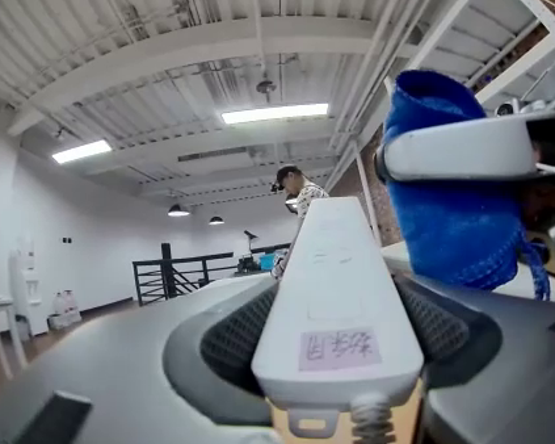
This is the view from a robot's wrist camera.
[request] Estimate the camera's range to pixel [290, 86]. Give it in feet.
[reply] 6.4 feet
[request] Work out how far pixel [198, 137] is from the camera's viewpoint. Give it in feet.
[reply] 9.0 feet
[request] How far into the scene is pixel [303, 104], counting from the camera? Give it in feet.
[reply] 5.6 feet
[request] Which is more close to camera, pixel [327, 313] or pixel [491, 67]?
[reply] pixel [327, 313]
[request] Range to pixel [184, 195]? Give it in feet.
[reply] 14.2 feet
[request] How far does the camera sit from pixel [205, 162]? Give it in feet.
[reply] 10.5 feet
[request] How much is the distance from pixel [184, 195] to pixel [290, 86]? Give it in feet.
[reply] 11.1 feet
